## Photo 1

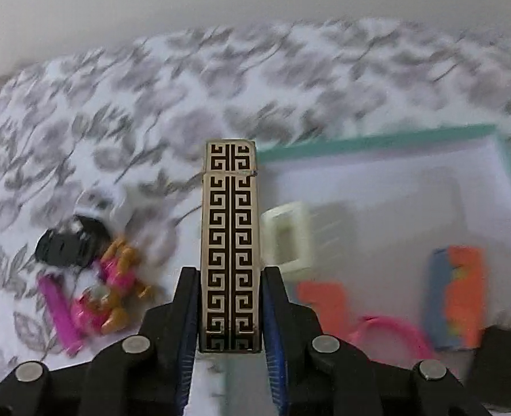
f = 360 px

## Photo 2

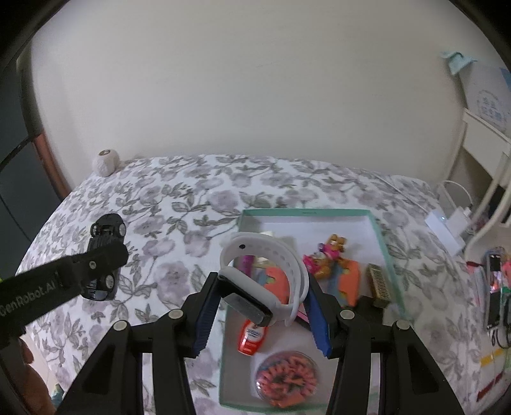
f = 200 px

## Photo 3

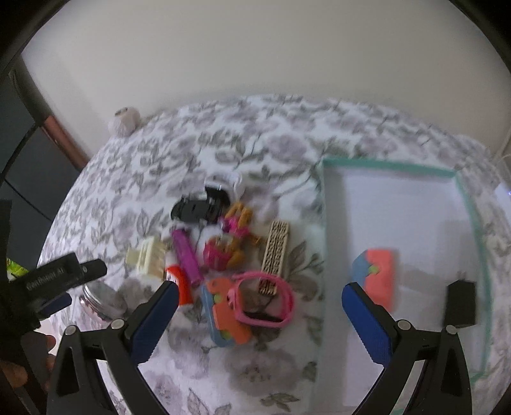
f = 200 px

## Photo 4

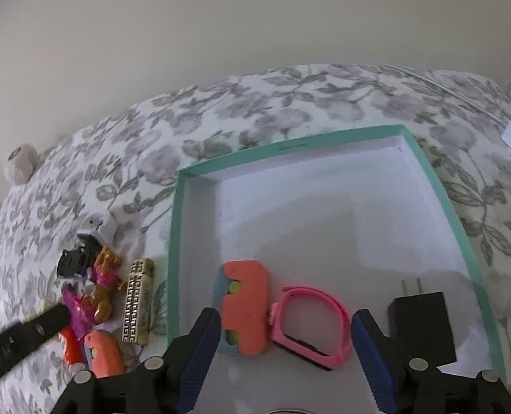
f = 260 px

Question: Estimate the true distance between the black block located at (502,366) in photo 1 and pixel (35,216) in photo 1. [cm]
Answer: Approximately 43.7 centimetres.

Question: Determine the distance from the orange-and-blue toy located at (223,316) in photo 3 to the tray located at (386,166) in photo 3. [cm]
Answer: Approximately 26.6 centimetres.

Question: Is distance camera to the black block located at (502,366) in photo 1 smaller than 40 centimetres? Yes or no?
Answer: Yes.

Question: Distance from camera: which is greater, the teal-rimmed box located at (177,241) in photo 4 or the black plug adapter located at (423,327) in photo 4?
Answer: The teal-rimmed box.

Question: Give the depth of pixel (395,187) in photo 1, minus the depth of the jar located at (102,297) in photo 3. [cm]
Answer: 9.7 centimetres.

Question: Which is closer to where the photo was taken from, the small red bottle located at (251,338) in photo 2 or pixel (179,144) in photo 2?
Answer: The small red bottle located at (251,338) in photo 2.

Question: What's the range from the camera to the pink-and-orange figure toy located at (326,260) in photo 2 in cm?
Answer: Approximately 24.8 centimetres.

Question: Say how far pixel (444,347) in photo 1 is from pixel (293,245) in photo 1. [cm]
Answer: Approximately 12.3 centimetres.

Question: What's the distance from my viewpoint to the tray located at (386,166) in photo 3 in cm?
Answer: Approximately 21.4 centimetres.

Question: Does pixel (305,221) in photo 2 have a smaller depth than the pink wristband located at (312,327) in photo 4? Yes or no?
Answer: No.

